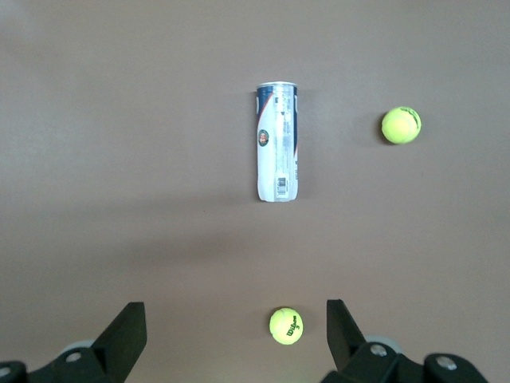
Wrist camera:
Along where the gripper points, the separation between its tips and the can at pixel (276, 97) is 395 mm.
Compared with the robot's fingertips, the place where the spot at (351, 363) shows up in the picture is lower.
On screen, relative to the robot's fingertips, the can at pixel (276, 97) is higher.
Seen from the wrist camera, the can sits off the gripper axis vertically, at 180 mm up.
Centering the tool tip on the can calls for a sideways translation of 49 mm to the right.
